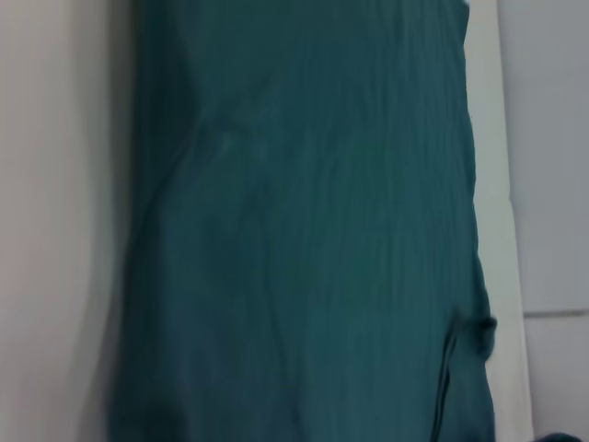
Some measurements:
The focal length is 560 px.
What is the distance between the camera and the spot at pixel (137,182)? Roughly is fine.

8 inches

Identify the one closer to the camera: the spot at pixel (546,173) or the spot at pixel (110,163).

the spot at pixel (110,163)

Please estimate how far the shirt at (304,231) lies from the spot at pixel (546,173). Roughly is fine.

28 inches

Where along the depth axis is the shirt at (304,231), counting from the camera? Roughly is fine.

12 inches

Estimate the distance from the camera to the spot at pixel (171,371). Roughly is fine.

8 inches

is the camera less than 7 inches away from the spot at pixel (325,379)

nope

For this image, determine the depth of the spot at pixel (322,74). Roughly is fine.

13 inches

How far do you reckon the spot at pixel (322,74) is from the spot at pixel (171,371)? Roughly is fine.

8 inches

